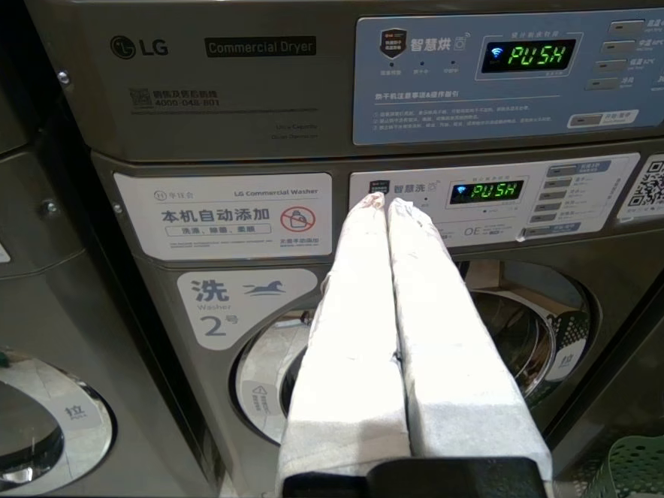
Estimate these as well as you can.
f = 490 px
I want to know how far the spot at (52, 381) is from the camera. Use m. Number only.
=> 0.663
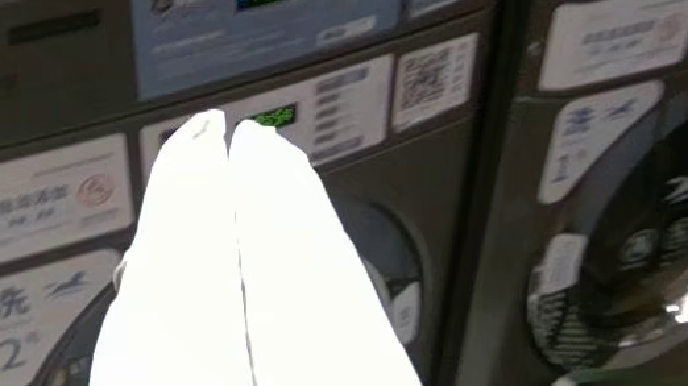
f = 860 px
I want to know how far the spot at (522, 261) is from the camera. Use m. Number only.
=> 1.250
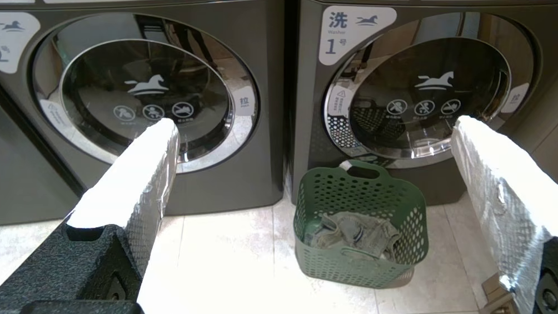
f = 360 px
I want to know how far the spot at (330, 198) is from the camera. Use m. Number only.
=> 1.244
